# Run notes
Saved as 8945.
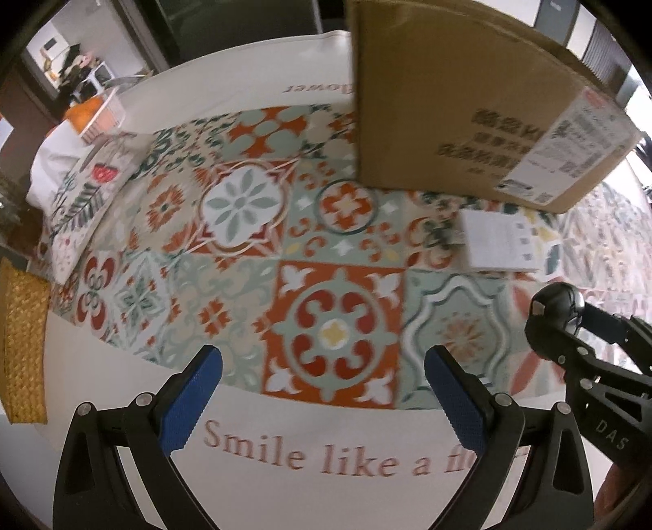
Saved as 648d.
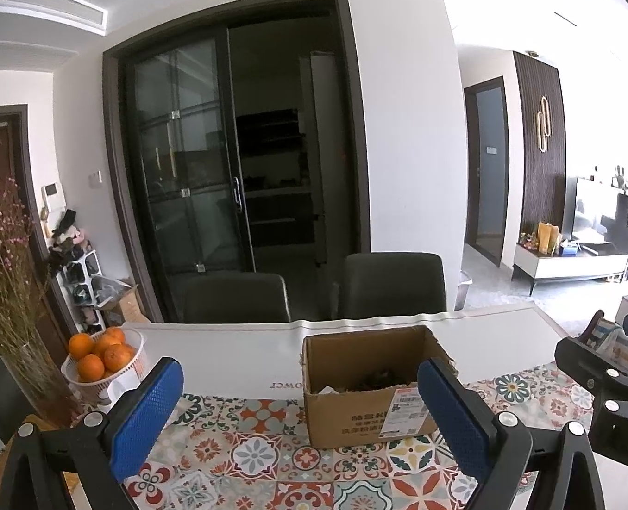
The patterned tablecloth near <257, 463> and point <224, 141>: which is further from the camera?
point <224, 141>
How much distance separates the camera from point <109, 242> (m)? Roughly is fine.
1.62 m
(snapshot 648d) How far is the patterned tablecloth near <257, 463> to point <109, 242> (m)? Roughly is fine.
1.87 m
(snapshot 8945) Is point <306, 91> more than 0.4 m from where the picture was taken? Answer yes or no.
no
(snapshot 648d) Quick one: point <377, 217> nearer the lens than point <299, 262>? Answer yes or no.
yes
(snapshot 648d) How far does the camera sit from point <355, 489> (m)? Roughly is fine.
0.33 m
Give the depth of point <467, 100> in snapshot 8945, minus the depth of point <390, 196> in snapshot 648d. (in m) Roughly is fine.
-1.41 m
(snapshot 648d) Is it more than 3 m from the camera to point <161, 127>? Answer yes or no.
no
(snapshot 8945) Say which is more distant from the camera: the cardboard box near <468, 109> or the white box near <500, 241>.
the white box
